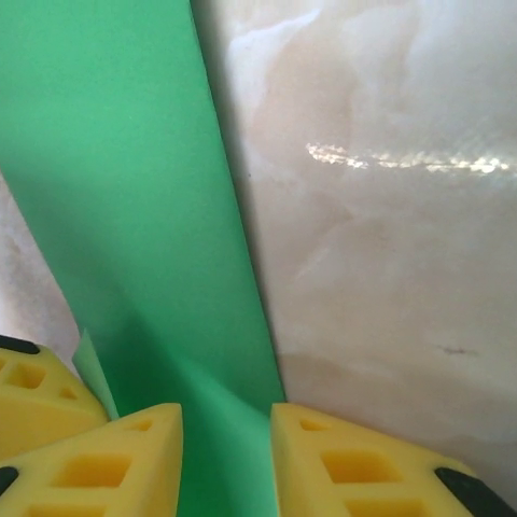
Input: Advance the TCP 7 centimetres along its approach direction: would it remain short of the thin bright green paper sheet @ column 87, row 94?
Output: No
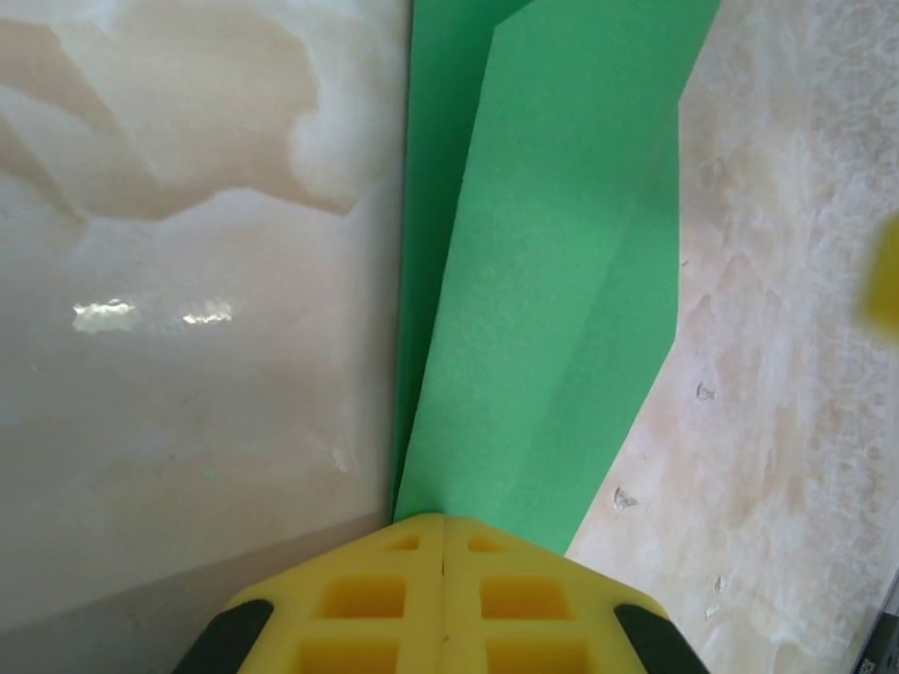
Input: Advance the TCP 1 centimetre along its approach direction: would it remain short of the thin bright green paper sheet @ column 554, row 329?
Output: Yes
